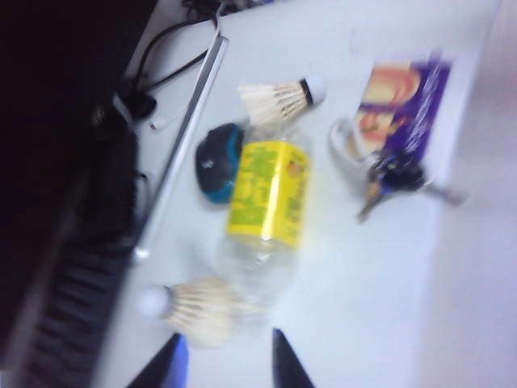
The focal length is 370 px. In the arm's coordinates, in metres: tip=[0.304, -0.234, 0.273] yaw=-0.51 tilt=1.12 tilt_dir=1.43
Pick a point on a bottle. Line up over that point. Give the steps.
Bottle: pixel (257, 250)
Going straight down, the gripper lands at: (454, 380)
Offset right in the image ≈ -0.102 m
Offset up in the image ≈ 0.088 m
Image right, in the arm's axes = (cos(yaw), sin(yaw)) = (cos(-0.51), sin(-0.51)) = (0.873, -0.488)
Image up, in the arm's axes = (-sin(yaw), cos(yaw)) = (0.488, 0.873)
Move = offset right × image right + offset up × image up = -0.102 × (0.873, -0.488) + 0.088 × (0.488, 0.873) = (-0.046, 0.127) m
Target = tip + move = (0.304, -0.234) + (-0.046, 0.127) = (0.258, -0.107) m
Length of the move = √((-0.046)² + 0.127²) = 0.135 m
Already lined up (within 0.02 m)? 0.135 ≥ 0.02, so no
